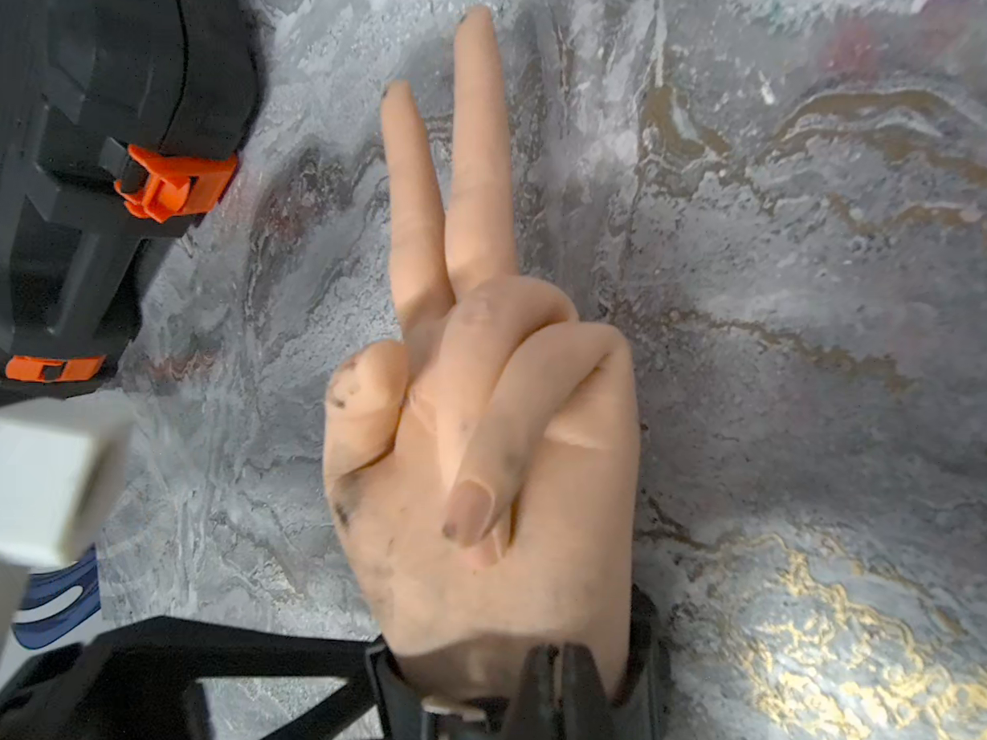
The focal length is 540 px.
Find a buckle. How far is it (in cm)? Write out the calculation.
Pixel: (189, 182)
Endpoints: (171, 217), (177, 157)
Span in the image = sqrt((177 - 171)^2 + (217 - 157)^2) = 60 px
Real span ≈ 3.2 cm
Depth = focal length * real span / span in the image = 540 * 3.2 / 60 = 28.8 cm
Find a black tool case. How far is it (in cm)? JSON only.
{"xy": [103, 88], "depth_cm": 23.1}
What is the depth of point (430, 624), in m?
0.115
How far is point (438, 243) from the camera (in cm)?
15.3
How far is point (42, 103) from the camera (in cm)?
24.5
